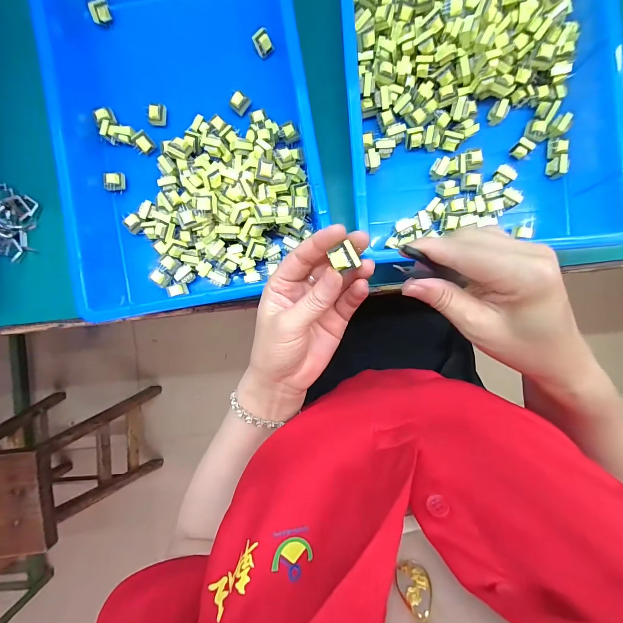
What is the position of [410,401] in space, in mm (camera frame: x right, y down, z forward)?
(74, 67, 235)

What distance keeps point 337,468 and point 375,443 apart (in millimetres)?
29

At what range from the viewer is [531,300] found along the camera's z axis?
7.11 inches

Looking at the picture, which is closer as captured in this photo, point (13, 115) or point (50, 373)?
point (13, 115)

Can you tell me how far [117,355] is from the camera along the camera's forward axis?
3.902 feet

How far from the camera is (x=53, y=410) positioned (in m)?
1.069

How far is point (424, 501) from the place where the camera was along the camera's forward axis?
0.172 m

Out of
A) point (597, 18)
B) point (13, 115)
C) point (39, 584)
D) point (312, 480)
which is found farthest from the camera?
point (39, 584)

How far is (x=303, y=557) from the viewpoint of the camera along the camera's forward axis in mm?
172

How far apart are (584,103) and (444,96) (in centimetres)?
13.6

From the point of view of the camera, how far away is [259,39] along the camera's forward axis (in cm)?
33.2

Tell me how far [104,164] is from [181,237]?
12.0 cm

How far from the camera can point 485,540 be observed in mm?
151

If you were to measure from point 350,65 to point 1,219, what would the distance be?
1.308 feet

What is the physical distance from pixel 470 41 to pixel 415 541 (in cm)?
41.2

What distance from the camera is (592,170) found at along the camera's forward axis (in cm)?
30.7

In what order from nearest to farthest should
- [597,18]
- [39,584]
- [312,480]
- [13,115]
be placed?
1. [312,480]
2. [597,18]
3. [13,115]
4. [39,584]

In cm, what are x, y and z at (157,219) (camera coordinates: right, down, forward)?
(-16.2, -9.7, 33.3)

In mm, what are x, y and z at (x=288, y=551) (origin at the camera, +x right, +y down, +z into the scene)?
(-13, 133, 175)

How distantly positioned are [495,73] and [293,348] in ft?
1.088

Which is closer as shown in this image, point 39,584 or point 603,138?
point 603,138

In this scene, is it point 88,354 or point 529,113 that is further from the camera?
point 88,354

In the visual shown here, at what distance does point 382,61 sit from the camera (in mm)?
318
